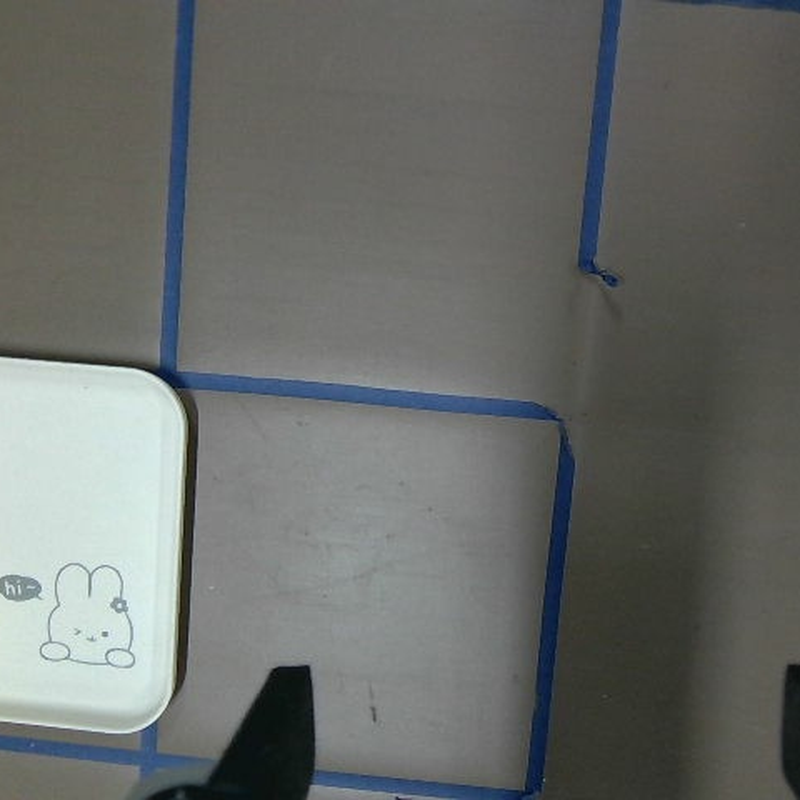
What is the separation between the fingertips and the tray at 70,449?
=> 16.0 inches.
